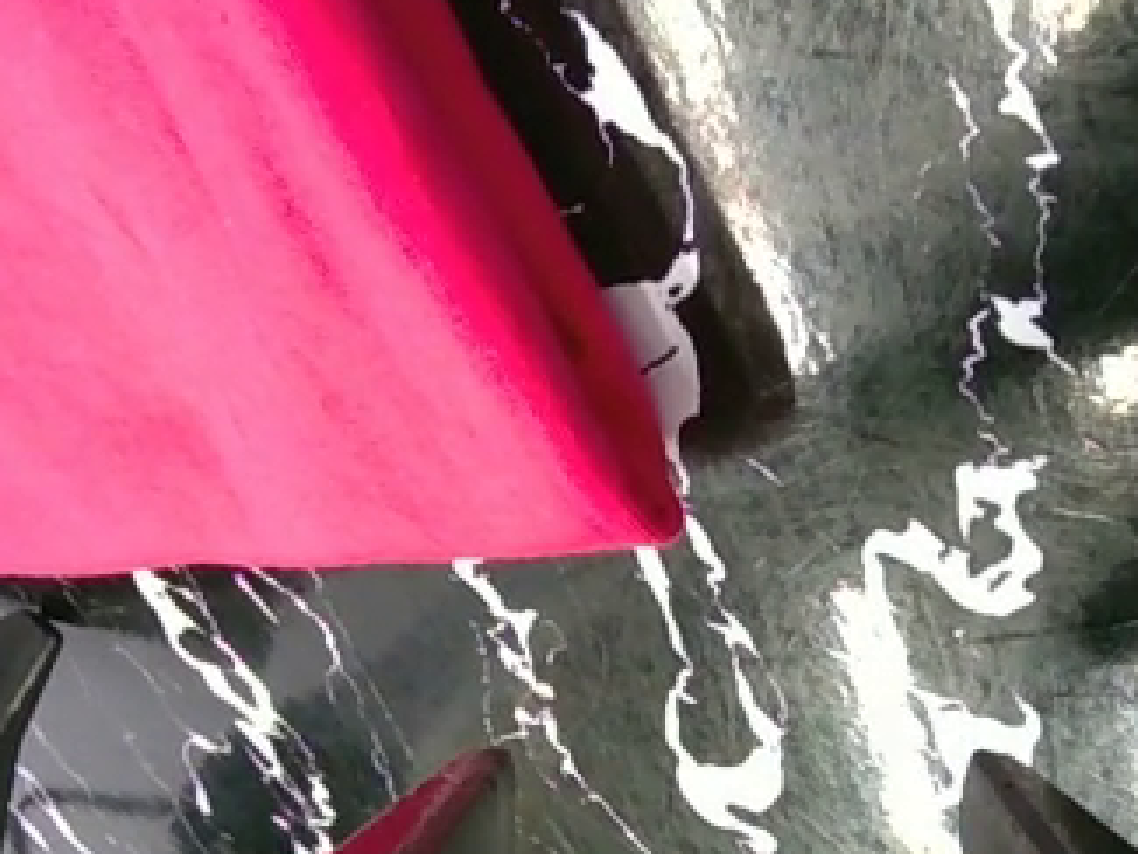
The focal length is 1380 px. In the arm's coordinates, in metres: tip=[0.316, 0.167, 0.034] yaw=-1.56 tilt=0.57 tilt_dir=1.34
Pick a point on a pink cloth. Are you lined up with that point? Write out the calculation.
Pink cloth: pixel (71, 162)
Going straight down, the gripper lands at: (853, 637)
Gap right in the picture: about -0.097 m
Gap up in the picture: about 0.046 m
Picture right, in the arm's axes = (cos(yaw), sin(yaw)) = (cos(-1.56), sin(-1.56)) = (0.011, -1.000)
Picture up, in the arm's axes = (-sin(yaw), cos(yaw)) = (1.000, 0.011)
Move = gap right * picture right + gap up * picture up = -0.097 * (0.011, -1.000) + 0.046 * (1.000, 0.011) = (0.045, 0.098) m
Goal = tip + move = (0.316, 0.167) + (0.045, 0.098) = (0.361, 0.265) m
Distance to move = sqrt(0.045^2 + 0.098^2) = 0.108 m
Lined up (within 0.02 m)? 0.108 >= 0.02, so no
